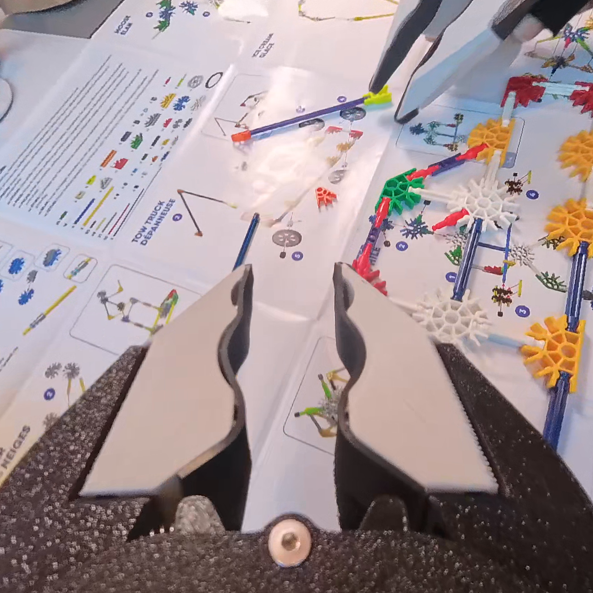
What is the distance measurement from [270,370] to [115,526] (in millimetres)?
140

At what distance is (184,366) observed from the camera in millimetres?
88

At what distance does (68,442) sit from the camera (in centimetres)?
6.9

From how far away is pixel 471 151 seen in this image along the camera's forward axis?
0.768 feet

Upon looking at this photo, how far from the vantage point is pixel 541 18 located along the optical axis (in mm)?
193

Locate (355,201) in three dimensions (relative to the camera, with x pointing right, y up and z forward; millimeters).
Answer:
(38, 60, 236)

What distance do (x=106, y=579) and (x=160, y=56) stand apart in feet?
1.269

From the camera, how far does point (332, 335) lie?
0.200 m

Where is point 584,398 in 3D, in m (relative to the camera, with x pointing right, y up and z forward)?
(0.133, -0.047, 0.168)

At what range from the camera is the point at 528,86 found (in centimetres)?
25.1

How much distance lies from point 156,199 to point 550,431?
0.264 m

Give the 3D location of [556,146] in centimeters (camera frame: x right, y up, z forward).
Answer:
(16.2, 9.3, 23.2)

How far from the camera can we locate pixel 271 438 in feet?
0.591

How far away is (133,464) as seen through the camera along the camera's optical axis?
0.216 ft

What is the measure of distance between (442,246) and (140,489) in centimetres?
19.8

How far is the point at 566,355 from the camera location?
6.91 inches

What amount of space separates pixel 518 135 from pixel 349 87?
0.123 meters
